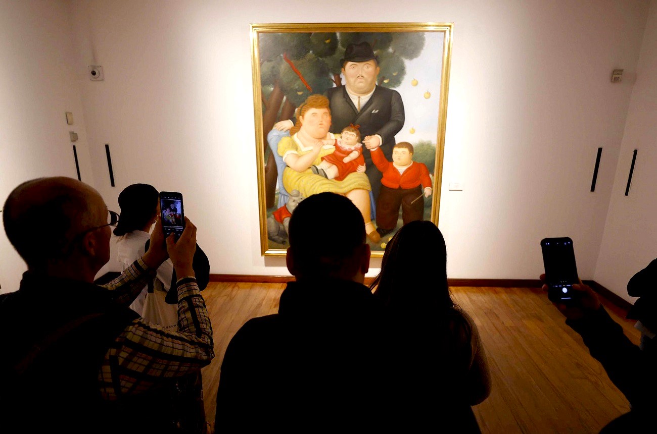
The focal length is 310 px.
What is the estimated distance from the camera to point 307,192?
9.66ft

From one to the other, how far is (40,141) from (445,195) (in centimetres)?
345

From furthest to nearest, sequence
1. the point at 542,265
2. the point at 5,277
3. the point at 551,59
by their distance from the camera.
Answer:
the point at 542,265, the point at 551,59, the point at 5,277

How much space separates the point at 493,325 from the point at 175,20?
3.67m

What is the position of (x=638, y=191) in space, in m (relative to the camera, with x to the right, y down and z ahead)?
(2.59, -0.22, 2.62)

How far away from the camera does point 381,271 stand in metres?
1.12

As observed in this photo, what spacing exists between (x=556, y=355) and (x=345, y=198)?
2.44 meters

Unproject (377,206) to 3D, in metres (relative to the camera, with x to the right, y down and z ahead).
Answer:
(0.46, -0.10, 2.98)

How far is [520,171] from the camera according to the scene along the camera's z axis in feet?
9.41

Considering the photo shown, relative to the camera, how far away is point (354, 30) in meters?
2.57

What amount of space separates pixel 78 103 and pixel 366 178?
2.69 metres

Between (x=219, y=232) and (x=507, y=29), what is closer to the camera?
(x=507, y=29)

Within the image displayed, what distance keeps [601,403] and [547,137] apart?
206 centimetres

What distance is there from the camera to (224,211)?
3.09 metres

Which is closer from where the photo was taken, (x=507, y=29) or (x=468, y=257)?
(x=507, y=29)

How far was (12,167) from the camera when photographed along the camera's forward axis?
227 cm

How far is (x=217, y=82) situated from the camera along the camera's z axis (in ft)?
9.03

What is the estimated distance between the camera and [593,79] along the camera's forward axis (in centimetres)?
265

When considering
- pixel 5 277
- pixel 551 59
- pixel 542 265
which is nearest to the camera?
pixel 5 277

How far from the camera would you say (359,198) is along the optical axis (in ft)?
9.70

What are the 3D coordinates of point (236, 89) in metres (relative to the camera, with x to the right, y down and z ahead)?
(-0.81, -1.12, 2.76)

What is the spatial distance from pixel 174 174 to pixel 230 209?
1.99 ft

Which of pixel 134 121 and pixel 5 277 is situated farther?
pixel 134 121
